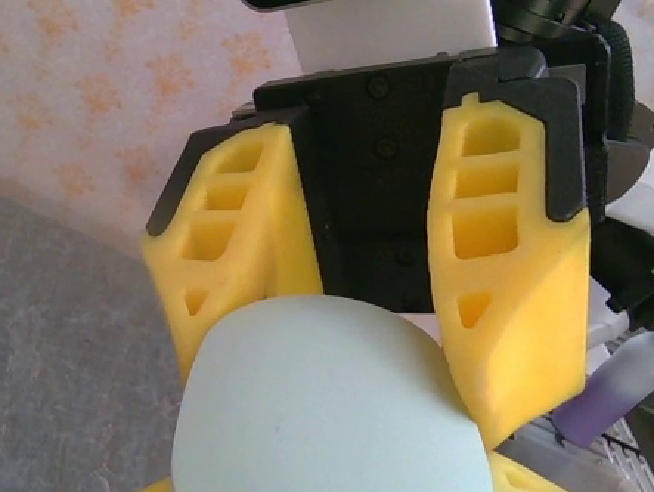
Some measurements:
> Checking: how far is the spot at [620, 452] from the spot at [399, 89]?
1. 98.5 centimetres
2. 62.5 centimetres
1. 98.5 centimetres
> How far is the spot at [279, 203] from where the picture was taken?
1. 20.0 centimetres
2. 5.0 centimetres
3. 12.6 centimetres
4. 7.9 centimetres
3. 12.6 centimetres
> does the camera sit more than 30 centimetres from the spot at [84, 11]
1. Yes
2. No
1. Yes
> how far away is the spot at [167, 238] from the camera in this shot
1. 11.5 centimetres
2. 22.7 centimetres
1. 11.5 centimetres
